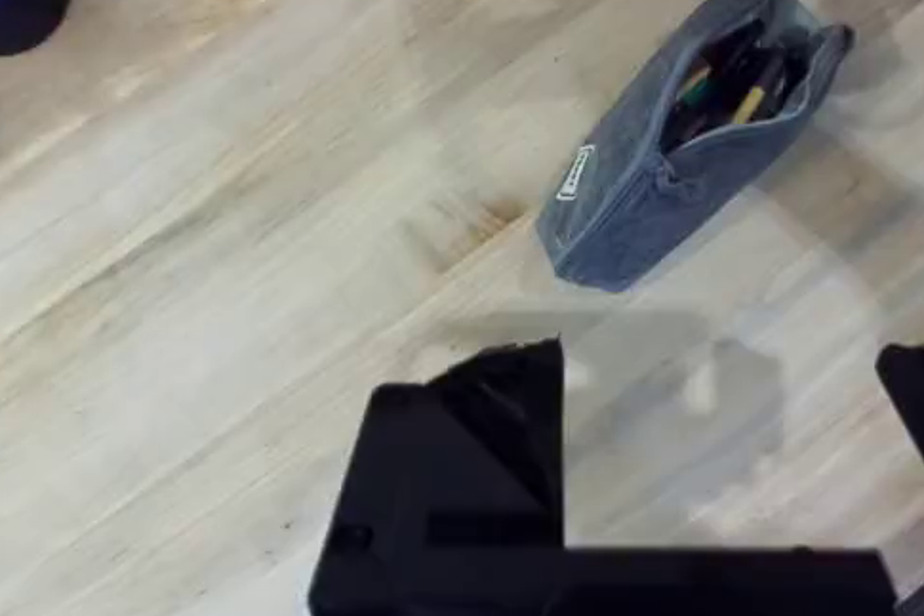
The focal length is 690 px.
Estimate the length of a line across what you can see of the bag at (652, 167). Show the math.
Physical span ≈ 23.7 cm
Edges: (555, 266), (808, 12)
Span in pixels = sqrt((808 - 555)^2 + (266 - 12)^2) = 359 px
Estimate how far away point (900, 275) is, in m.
0.479
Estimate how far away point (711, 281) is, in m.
0.476
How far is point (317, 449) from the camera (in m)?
0.460
